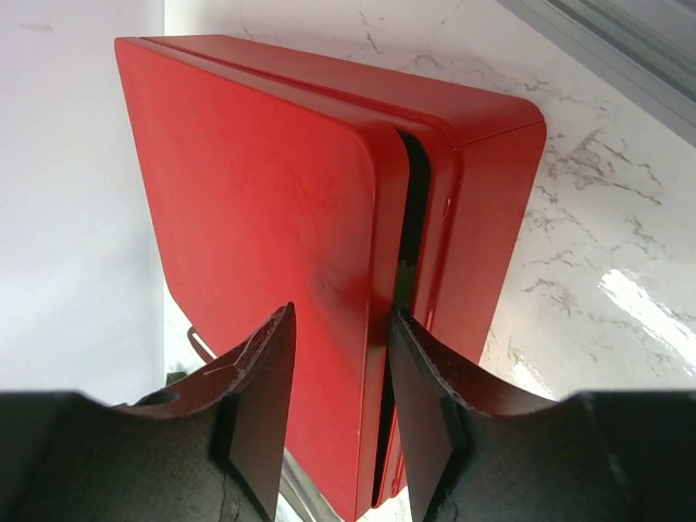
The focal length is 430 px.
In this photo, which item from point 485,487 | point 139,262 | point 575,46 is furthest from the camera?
point 139,262

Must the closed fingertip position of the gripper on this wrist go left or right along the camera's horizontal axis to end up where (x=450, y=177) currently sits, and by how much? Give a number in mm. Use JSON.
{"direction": "right", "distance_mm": 31}

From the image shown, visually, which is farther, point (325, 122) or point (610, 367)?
point (610, 367)

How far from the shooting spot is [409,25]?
7.08 inches

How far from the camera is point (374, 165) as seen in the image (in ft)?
0.354

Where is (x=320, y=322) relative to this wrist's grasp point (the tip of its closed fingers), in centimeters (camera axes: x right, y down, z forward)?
(-0.8, 0.1, 0.7)

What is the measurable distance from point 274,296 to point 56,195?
379 millimetres

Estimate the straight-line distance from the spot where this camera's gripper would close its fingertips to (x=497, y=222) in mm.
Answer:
67

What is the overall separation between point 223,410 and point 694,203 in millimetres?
146

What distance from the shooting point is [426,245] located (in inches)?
4.93

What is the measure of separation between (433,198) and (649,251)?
84mm

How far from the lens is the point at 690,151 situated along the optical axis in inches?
4.94

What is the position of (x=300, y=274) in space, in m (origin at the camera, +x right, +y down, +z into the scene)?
(-0.017, 0.005, 0.156)

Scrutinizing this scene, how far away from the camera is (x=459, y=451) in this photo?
0.204 feet

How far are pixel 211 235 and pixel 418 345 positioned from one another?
14.3 cm

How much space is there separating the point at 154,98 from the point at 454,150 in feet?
0.567

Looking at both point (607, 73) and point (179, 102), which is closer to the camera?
point (607, 73)

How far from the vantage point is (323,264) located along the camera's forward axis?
142mm

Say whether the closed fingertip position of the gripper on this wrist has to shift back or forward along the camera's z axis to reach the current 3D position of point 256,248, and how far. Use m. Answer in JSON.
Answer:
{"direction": "forward", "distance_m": 0.031}

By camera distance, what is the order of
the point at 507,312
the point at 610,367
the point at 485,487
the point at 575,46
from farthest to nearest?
the point at 507,312
the point at 610,367
the point at 575,46
the point at 485,487

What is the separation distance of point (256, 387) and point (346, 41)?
18.1cm

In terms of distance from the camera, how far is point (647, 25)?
0.408ft

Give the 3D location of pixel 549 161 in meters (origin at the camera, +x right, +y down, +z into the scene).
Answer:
(0.075, -0.037, 0.156)

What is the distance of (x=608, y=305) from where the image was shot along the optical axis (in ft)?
0.519

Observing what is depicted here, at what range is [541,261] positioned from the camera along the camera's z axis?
0.172 meters

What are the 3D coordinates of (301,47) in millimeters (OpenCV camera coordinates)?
(-24, -118, 233)

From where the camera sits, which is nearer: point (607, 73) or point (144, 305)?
point (607, 73)
